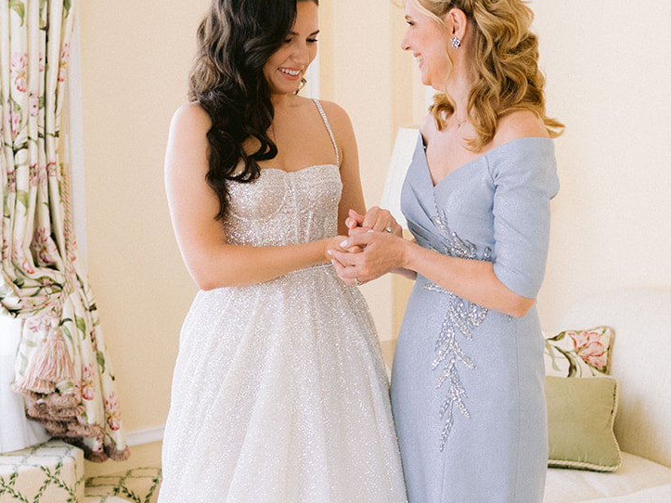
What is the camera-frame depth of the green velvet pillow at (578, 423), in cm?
403.5
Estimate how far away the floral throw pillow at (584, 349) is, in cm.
428.9
